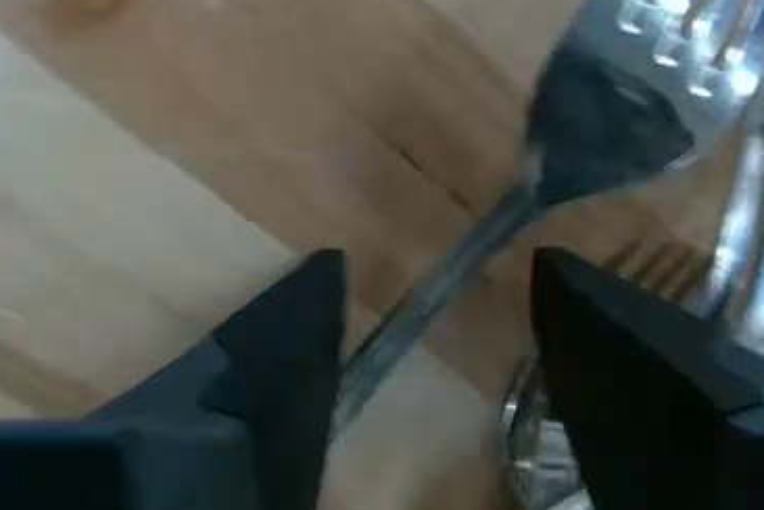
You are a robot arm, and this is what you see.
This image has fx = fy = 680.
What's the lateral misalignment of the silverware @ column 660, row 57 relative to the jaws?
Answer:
About 3.0 centimetres to the right.
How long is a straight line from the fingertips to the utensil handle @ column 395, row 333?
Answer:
Around 1.3 centimetres to the utensil handle @ column 395, row 333.
